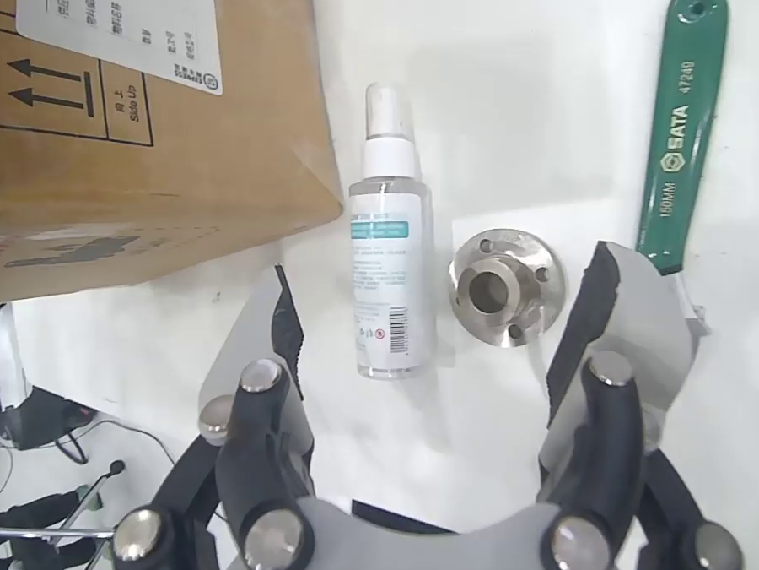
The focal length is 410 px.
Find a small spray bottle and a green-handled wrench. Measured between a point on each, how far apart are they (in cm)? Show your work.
Small spray bottle: at (386, 246), depth: about 18.5 cm
Green-handled wrench: at (684, 116), depth: about 14.2 cm
Offset across the image: about 12.2 cm
Depth offset = 18.5 - 14.2 = 4.3 cm
Distance = sqrt(offset across the image^2 + depth offset^2) = sqrt(12.2^2 + 4.3^2) = 12.9 cm
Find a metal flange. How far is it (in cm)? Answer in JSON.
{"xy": [507, 298], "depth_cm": 17.6}
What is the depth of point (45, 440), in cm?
175.7
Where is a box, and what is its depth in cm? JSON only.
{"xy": [166, 176], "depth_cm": 15.6}
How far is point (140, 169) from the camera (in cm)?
14.7
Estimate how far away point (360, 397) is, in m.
0.251
